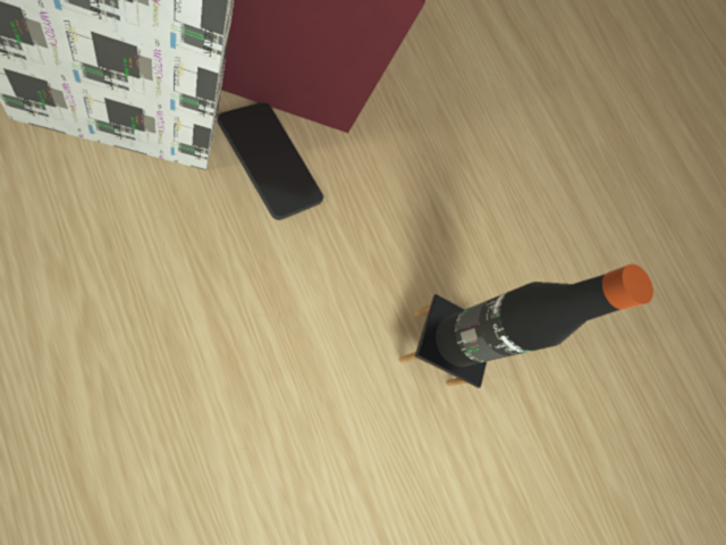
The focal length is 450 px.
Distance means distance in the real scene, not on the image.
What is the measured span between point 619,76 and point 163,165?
3.056 ft

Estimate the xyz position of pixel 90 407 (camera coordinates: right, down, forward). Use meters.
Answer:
(-0.255, 0.126, 0.421)

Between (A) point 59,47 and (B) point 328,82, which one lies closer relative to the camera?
(A) point 59,47

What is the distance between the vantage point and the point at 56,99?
1.437 ft

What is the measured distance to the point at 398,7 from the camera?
0.448 m

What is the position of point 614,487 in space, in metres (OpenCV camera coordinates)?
(0.345, 0.295, 0.617)

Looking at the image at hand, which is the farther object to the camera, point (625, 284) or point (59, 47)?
point (59, 47)

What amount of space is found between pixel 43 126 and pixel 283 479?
45.1 centimetres

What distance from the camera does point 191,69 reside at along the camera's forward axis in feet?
1.278

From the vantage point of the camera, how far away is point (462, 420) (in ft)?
1.842

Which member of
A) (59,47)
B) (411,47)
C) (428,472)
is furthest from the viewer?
(411,47)

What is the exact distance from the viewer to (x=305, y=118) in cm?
61.4

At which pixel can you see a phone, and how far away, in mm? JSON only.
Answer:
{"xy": [270, 159], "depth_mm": 565}

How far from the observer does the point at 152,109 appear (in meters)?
0.442

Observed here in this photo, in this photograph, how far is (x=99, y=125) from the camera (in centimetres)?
47.1

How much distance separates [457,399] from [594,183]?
49.7 centimetres

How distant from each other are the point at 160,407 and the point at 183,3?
1.163 feet

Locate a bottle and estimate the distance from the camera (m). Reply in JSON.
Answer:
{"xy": [538, 316], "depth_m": 0.379}

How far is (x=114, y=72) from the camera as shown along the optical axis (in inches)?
15.70
